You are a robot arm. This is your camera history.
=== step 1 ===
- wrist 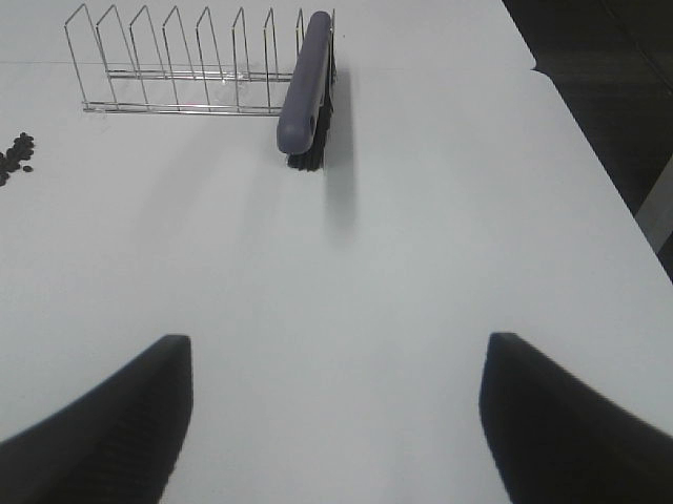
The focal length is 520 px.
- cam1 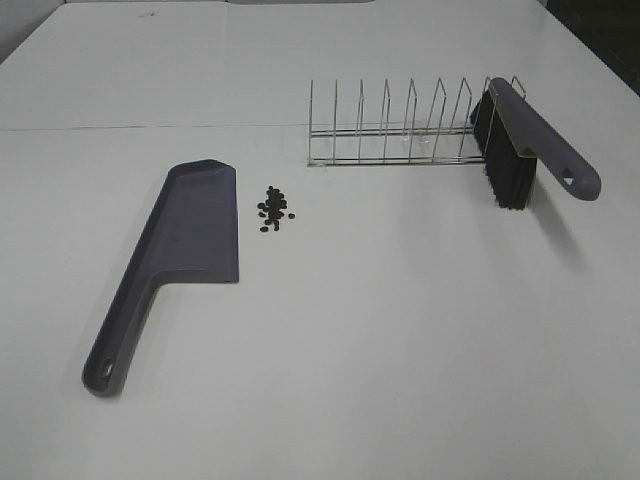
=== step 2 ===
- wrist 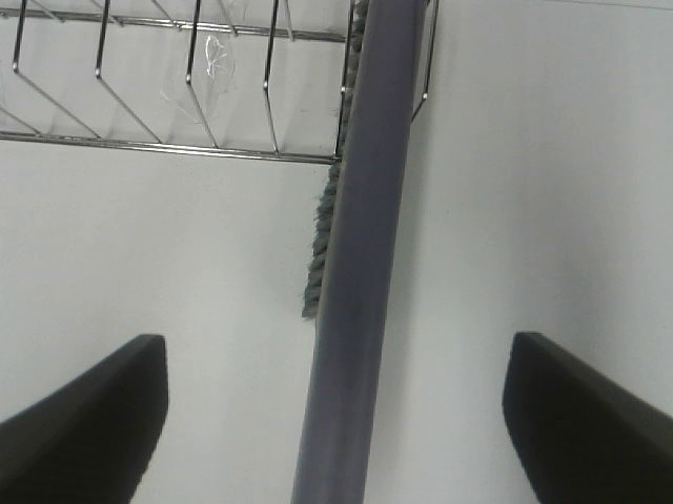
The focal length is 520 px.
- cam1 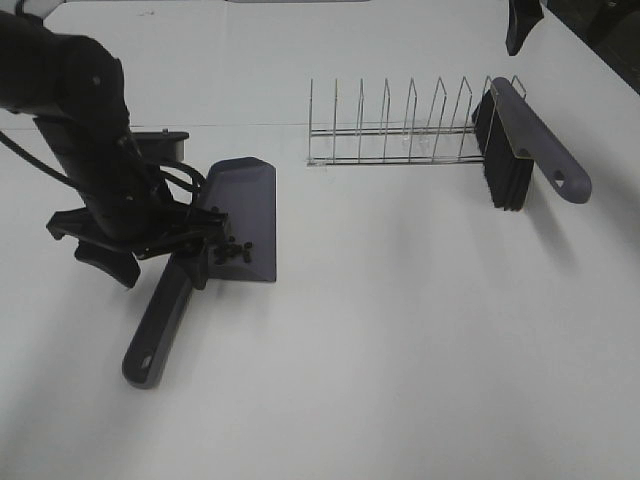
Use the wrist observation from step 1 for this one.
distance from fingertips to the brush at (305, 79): 16 inches
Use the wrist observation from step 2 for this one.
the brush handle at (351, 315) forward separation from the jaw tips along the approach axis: 4 inches
